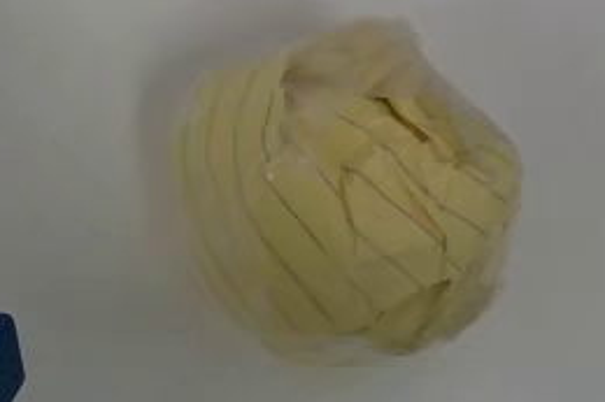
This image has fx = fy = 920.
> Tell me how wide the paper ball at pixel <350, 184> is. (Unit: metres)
0.063 metres.
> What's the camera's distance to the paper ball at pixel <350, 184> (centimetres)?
15.2 centimetres.
